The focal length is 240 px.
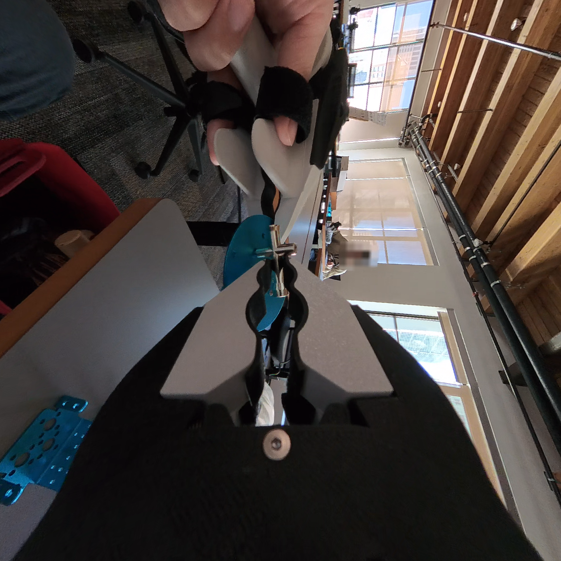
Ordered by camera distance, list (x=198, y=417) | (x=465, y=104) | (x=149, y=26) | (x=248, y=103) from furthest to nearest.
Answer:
(x=465, y=104)
(x=149, y=26)
(x=248, y=103)
(x=198, y=417)

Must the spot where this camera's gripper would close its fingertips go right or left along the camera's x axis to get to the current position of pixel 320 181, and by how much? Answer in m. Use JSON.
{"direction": "right", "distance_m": 0.283}

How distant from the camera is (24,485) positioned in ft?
0.518

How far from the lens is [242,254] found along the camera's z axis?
0.151 meters

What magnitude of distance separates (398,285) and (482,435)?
2.298m

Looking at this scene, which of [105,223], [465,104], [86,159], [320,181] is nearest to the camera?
[105,223]

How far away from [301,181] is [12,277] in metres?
0.841

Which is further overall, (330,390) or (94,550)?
(330,390)

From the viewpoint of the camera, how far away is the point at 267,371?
6.060 ft

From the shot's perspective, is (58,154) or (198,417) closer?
(198,417)

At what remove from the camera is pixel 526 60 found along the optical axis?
3.256m

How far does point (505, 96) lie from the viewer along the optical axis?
356.1cm

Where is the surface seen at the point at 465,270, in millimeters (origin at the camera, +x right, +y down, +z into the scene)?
(2987, -163, 3810)

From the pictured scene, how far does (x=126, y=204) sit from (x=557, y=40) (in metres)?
5.384

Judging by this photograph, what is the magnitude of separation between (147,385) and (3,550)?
222mm

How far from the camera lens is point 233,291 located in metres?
0.104

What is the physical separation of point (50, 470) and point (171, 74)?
4.614ft

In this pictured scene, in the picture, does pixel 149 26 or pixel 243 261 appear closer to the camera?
pixel 243 261

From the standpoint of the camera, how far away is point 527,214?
312.3 centimetres

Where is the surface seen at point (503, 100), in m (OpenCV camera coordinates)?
(3.405, -2.744, 3.598)

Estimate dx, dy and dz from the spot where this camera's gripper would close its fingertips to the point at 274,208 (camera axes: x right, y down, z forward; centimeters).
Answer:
(-0.3, -4.2, 2.7)

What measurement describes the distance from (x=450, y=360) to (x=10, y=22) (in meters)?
4.484

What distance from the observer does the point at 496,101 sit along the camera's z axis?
3640 millimetres

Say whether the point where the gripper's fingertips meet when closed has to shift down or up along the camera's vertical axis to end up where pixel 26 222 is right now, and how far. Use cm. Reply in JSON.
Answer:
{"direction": "up", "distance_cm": 12.9}

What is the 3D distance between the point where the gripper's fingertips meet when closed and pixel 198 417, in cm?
10.6

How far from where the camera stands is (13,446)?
0.153m

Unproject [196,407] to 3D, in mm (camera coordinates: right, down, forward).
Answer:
(-22, 33, 61)
